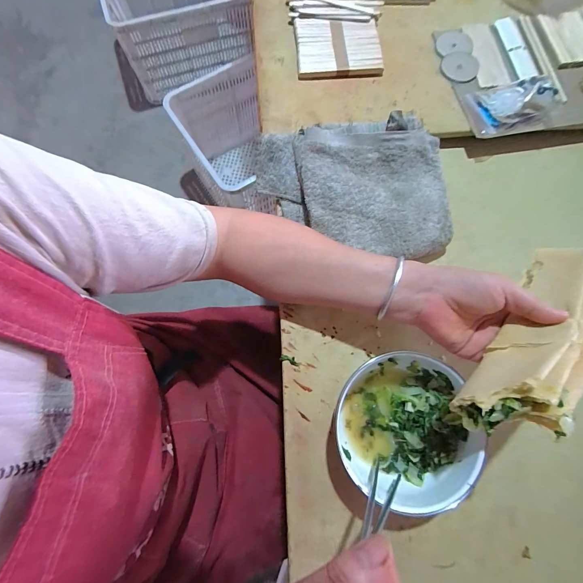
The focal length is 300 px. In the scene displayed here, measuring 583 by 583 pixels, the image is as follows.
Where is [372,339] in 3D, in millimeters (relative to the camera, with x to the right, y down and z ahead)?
(99, 60, 362)

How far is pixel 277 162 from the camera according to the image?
390 millimetres

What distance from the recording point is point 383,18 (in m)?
0.476

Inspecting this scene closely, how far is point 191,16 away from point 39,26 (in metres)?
0.927

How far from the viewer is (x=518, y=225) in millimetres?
414

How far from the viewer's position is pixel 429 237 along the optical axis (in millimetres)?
362

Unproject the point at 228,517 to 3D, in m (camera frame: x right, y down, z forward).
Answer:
(-0.093, 0.333, 0.429)

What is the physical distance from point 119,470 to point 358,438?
23.4cm

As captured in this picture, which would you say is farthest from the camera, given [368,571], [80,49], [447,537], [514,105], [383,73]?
[80,49]

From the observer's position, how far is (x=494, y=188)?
0.428 m

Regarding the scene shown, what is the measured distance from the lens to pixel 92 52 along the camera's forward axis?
4.569 feet

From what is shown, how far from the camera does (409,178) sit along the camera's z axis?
37.7cm

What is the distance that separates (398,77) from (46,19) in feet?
6.290

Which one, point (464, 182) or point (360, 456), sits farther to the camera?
point (464, 182)

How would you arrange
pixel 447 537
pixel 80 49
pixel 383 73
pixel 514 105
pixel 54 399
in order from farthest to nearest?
pixel 80 49 > pixel 383 73 > pixel 514 105 > pixel 447 537 > pixel 54 399

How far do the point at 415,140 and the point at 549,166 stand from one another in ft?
0.754

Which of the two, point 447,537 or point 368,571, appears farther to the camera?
point 447,537

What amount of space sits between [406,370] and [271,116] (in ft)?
1.241

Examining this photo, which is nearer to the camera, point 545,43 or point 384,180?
point 384,180

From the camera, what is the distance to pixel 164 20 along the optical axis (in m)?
1.104

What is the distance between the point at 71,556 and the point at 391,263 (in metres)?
0.340

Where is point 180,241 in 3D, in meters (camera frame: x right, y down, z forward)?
(-0.108, -0.048, 0.287)

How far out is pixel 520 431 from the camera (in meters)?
0.337
